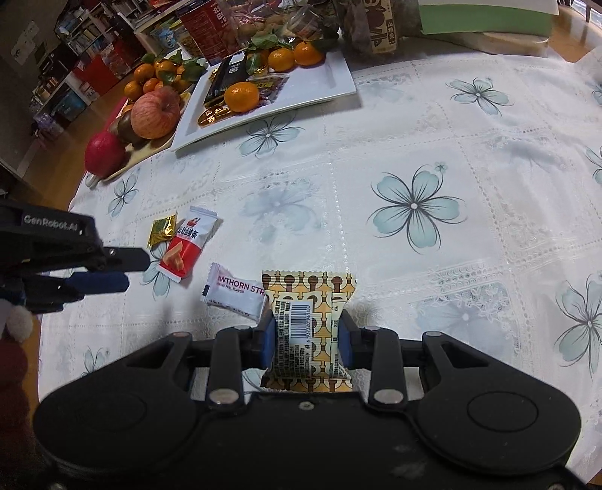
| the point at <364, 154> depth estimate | 25.2 cm |
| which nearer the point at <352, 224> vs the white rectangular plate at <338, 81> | The point at <352, 224> |
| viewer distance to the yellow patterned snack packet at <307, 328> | 13.1 cm |
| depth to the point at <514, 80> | 23.8 cm |
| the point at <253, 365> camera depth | 9.5 cm |
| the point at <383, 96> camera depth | 27.8 cm |
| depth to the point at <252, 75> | 36.1 cm |
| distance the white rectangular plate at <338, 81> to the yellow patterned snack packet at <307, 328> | 27.7 cm |
